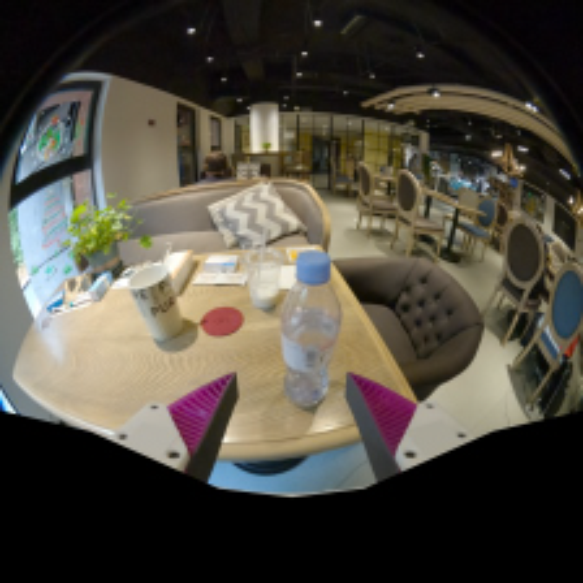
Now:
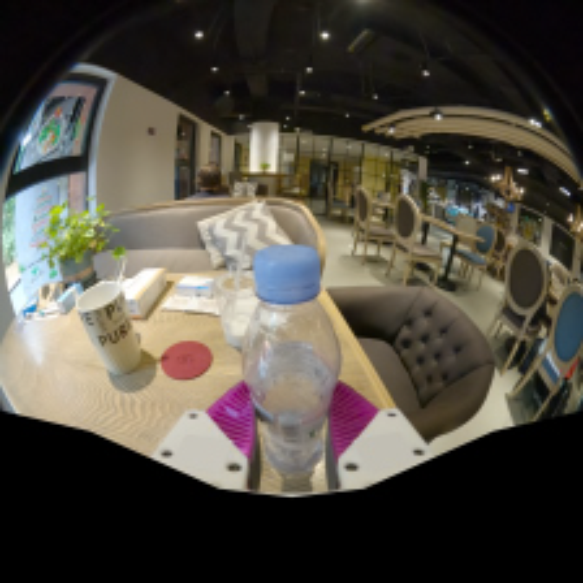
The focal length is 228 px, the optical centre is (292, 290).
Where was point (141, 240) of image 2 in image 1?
[154, 227]
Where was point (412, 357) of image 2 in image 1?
[411, 320]
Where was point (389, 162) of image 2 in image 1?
[390, 136]
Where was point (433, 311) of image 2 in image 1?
[428, 278]
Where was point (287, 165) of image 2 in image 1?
[289, 143]
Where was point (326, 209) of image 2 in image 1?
[330, 183]
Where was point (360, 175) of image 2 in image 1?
[362, 149]
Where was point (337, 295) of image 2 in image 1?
[342, 266]
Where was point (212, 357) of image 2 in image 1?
[243, 317]
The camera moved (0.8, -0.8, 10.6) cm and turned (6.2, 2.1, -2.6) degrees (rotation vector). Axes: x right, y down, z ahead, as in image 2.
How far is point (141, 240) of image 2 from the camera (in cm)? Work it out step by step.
Same point in image 1: (154, 227)
Lens distortion: too large to triangulate
Estimated depth ≈ 136.8 cm
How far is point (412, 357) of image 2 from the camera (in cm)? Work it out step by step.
Same point in image 1: (411, 320)
Lens distortion: too large to triangulate
Estimated depth ≈ 67.6 cm
